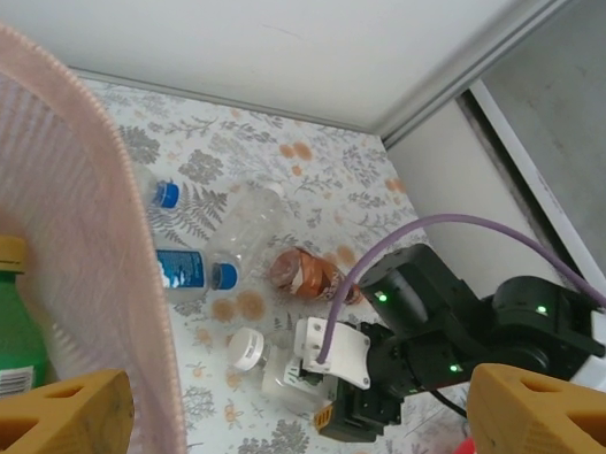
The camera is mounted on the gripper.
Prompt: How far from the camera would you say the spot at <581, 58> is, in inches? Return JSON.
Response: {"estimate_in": 31.9}

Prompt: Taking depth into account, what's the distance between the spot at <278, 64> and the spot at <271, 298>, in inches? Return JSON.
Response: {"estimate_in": 15.9}

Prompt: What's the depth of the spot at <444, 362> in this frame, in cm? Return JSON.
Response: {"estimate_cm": 37.7}

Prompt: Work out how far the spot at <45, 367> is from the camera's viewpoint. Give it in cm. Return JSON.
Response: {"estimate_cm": 22.0}

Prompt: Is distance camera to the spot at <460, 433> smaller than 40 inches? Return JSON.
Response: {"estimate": true}

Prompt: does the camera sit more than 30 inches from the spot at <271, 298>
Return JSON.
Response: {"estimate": false}

